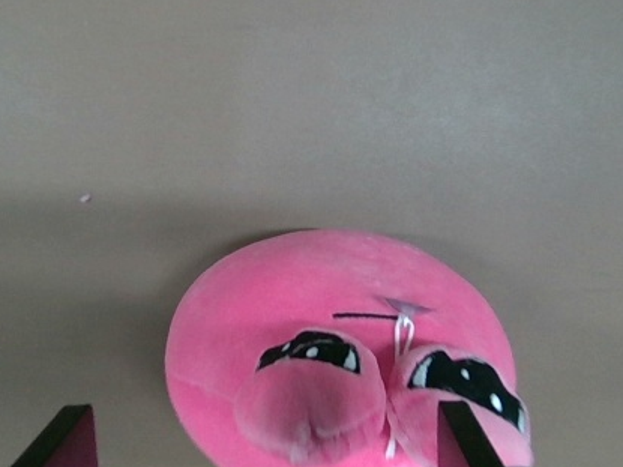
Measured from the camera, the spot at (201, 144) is 37.4 centimetres away.
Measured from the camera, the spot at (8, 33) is 36.5 centimetres away.
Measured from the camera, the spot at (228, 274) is 29.5 centimetres away.
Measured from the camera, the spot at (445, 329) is 25.7 centimetres away.
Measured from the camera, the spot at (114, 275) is 38.6 centimetres away.
